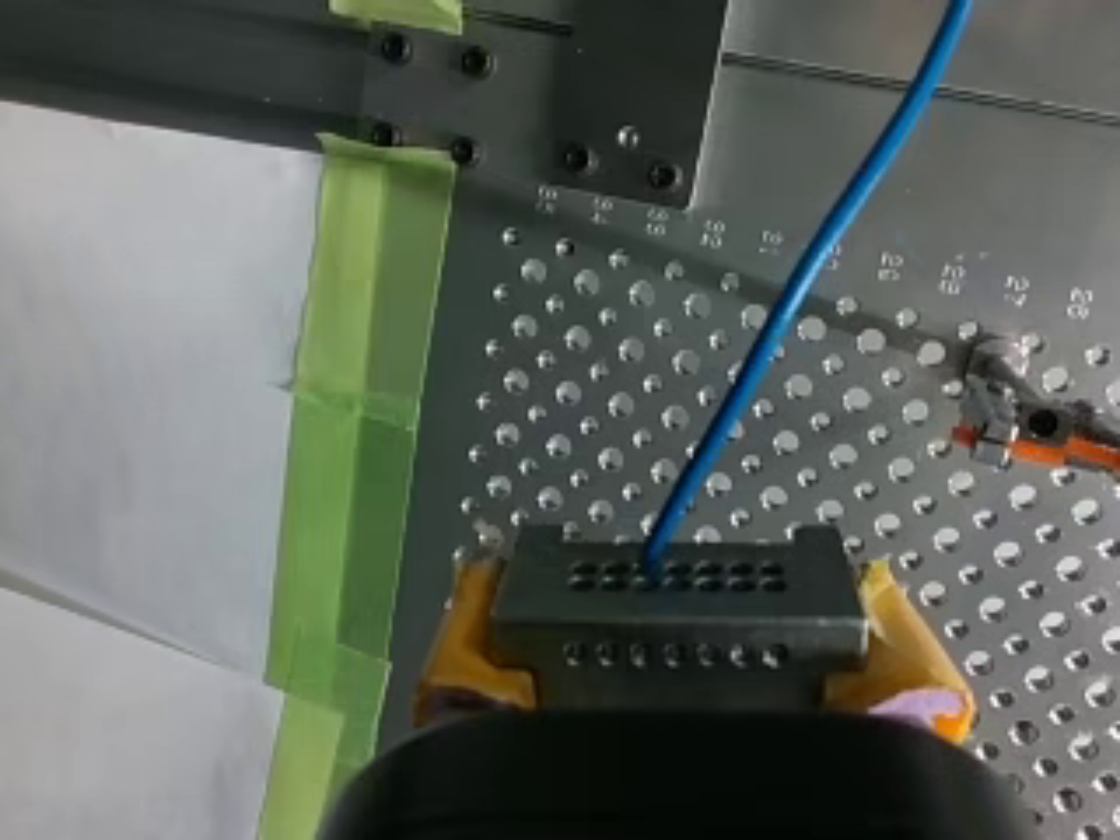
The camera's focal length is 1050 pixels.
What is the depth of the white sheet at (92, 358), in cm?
42.8
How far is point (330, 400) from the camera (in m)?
0.397
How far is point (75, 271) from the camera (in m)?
0.413
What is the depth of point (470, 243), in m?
0.375
